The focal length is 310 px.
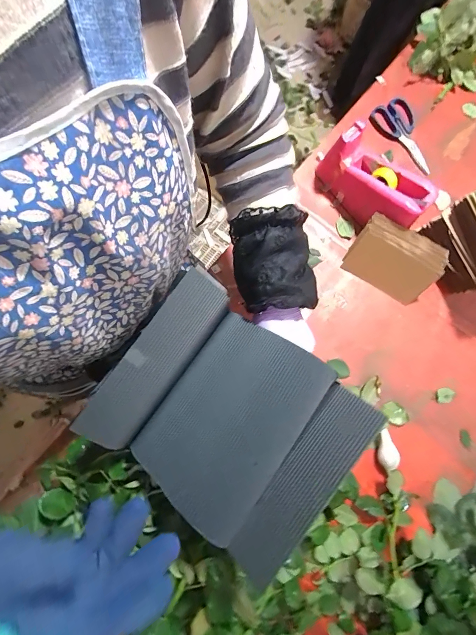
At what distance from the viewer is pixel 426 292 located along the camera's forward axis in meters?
0.56

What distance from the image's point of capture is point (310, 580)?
1.585 feet

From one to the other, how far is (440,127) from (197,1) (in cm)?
61.1

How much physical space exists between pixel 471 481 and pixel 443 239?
41.3 centimetres

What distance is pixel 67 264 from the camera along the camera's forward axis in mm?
223

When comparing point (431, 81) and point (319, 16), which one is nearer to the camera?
point (431, 81)

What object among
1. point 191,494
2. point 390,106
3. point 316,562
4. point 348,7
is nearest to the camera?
point 191,494

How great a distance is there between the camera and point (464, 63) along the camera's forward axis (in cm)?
62.0

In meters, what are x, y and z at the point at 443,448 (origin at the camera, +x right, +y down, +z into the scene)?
(0.347, 0.221, 0.524)

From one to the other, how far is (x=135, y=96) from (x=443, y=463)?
653mm

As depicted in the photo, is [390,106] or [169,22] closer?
[169,22]

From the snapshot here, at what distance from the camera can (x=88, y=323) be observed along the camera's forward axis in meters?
0.28

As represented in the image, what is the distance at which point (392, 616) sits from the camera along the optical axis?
16.61 inches

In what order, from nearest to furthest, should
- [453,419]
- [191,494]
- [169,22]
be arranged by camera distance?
[169,22] < [191,494] < [453,419]

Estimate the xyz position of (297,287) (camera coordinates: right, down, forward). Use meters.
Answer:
(0.069, -0.035, 0.361)

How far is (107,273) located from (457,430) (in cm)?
60.1

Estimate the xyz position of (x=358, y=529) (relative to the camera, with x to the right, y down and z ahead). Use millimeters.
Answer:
(192, 337, 493)

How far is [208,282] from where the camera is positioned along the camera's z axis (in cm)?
35.5

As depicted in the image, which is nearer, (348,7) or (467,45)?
(467,45)

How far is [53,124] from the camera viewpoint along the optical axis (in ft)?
0.56

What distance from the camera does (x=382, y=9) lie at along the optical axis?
3.093 feet

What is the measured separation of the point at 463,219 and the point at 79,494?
67.9 cm

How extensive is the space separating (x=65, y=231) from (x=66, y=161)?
4.3 cm
